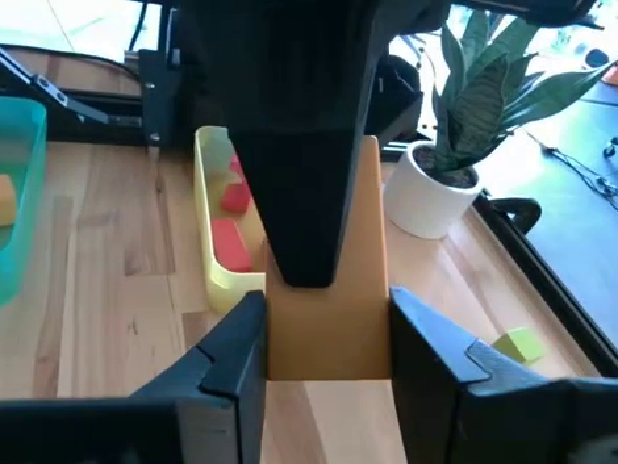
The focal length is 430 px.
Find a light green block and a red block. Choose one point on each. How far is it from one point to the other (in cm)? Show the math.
Light green block: at (517, 345), depth ≈ 38.5 cm
Red block: at (230, 250), depth ≈ 38.7 cm
Gap in the image plane ≈ 27.4 cm
Depth gap = 38.7 - 38.5 = 0.2 cm
Total distance = √(gap in the image plane² + depth gap²) = √(27.4² + 0.2²) = 27.4 cm
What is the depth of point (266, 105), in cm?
6.4
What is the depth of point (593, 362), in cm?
43.9
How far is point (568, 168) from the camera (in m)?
2.419
